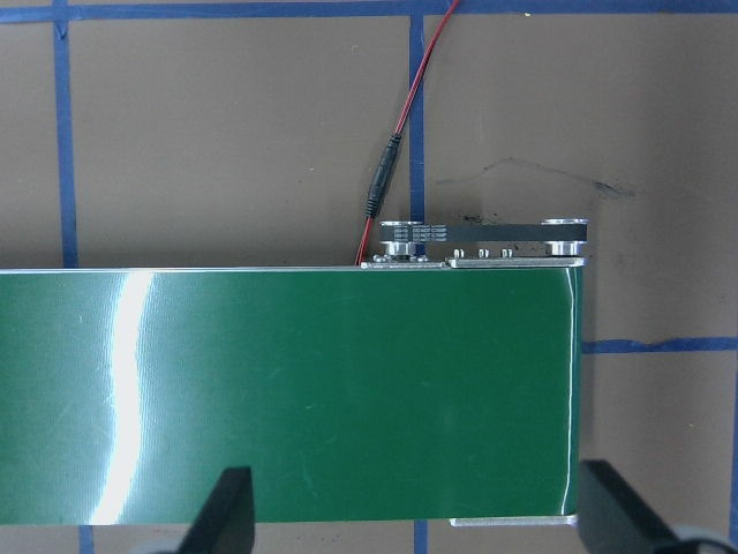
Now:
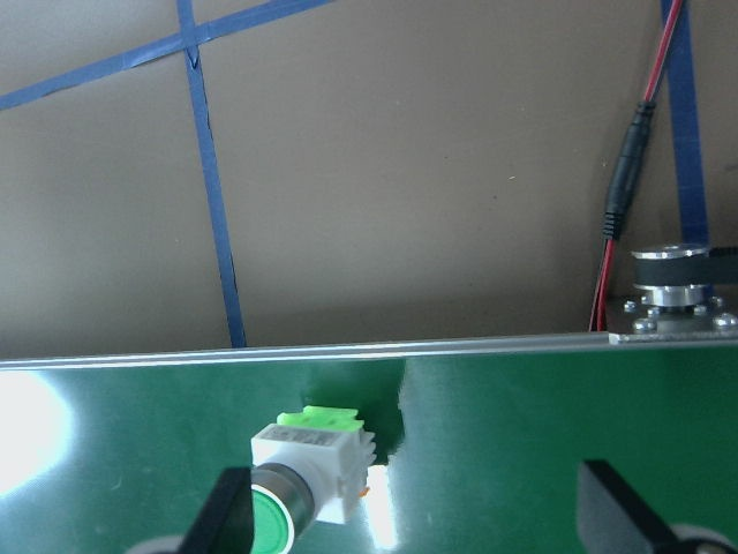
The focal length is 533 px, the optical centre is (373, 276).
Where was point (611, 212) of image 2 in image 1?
[371, 199]
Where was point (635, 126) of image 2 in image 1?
[389, 148]
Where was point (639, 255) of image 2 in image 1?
[383, 223]
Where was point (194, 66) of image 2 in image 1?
[61, 37]
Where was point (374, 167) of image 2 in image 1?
[212, 146]
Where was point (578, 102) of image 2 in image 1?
[357, 127]
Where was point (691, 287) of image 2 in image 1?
[409, 243]
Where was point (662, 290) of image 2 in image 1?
[394, 244]
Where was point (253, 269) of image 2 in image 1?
[95, 213]
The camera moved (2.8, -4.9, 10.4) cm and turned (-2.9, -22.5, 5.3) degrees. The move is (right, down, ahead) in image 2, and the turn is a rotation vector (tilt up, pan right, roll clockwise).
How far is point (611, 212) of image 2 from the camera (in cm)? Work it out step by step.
Same point in image 1: (371, 199)
Lens distortion: small
Corrected for the turn = (371, 199) rotated by (2.9, 22.5, -5.3) degrees = (583, 154)
Disparity in y = 154 - 212 = -58 px
Pixels from centre = 154 - 276 = -122 px
Depth = (focal length * move down - pixels from centre * move ahead) / disparity = (533 * (-4.9) - (-122) * 10.4) / (-58) = (-2611.7 - (-1268.8)) / (-58) = -1342.9 / (-58) = 23.2 cm
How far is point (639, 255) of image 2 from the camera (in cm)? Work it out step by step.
Same point in image 1: (383, 223)
Lens distortion: small
Corrected for the turn = (383, 223) rotated by (2.9, 22.5, -5.3) degrees = (599, 178)
Disparity in y = 178 - 255 = -77 px
Pixels from centre = 178 - 276 = -98 px
Depth = (focal length * move down - pixels from centre * move ahead) / disparity = (533 * (-4.9) - (-98) * 10.4) / (-77) = (-2611.7 - (-1019.2)) / (-77) = -1592.5 / (-77) = 20.7 cm
